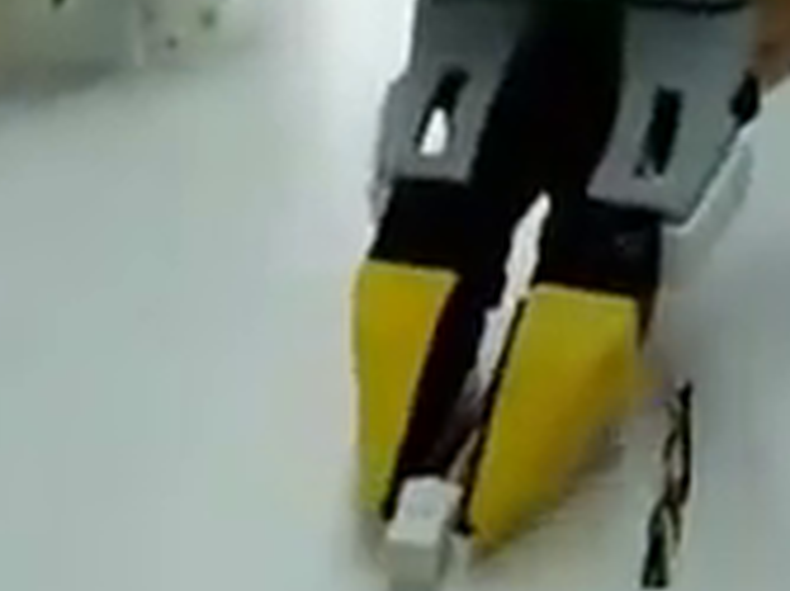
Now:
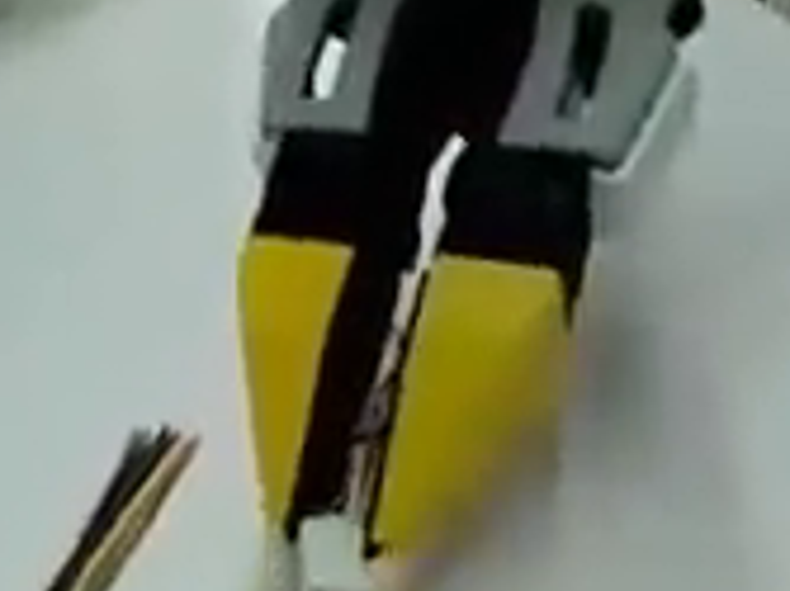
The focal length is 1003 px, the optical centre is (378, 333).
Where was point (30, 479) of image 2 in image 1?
[287, 505]
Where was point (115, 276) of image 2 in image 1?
[323, 316]
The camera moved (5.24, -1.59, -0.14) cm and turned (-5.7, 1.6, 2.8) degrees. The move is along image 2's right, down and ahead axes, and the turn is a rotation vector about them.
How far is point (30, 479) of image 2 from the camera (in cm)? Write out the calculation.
Same point in image 1: (287, 505)
Lens distortion: too large to triangulate
Depth by eye ≈ 20.8 cm
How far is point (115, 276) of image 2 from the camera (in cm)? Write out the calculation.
Same point in image 1: (323, 316)
Lens distortion: small
With the camera's turn undone = (323, 316) rotated by (5.7, -1.6, -2.8) degrees = (291, 219)
Parallax in x = 291 − 115 = 176 px
Pixels from centre = 291 − 378 = -87 px
Depth = (focal length × move right − pixels from centre × move ahead) / parallax = (1003 × 5.24 − (-87) × (-0.14)) / 176 = (5255.72 − 12.18) / 176 = 5243.54 / 176 = 29.8 cm
